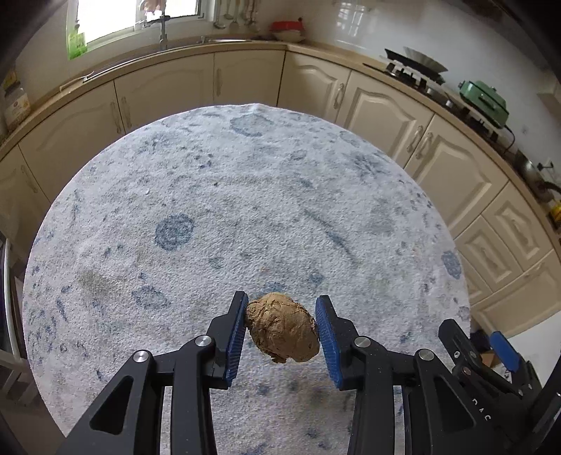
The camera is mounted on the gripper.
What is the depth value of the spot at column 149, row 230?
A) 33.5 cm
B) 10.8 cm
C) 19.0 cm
C)
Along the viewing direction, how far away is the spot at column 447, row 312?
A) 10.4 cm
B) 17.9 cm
B)
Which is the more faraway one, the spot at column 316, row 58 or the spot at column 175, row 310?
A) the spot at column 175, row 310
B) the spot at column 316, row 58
B)
